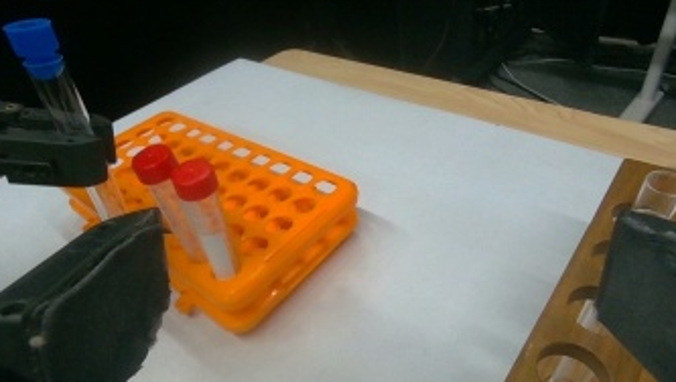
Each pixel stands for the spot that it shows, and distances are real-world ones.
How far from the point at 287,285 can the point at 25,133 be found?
0.162m

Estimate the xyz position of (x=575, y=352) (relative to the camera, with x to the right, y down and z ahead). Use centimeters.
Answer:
(8.4, 5.7, 15.4)

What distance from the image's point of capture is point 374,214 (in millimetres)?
350

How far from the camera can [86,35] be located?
3.330 feet

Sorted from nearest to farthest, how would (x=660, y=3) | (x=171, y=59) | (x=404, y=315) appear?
(x=404, y=315) < (x=171, y=59) < (x=660, y=3)

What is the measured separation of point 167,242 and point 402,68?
1501 mm

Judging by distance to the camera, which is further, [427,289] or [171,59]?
[171,59]

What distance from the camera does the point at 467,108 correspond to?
495 mm

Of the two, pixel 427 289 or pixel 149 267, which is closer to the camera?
pixel 149 267

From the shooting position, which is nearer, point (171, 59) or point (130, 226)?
point (130, 226)

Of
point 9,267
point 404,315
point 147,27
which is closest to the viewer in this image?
point 404,315

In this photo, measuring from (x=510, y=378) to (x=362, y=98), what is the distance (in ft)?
1.292

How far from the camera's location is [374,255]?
316 mm

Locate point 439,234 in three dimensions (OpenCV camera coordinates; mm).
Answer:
(74, 32, 323)

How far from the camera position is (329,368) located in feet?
0.825

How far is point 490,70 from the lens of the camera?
1812 mm

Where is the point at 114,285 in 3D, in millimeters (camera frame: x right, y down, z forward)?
(-35, 15, 68)

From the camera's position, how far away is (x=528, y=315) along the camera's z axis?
0.261 metres

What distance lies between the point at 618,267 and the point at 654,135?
16.63 inches

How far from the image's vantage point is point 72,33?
98.4 cm

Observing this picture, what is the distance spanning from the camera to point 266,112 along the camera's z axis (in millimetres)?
507

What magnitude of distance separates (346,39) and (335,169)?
1.401 m

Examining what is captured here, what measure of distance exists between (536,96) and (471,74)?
25.6 centimetres
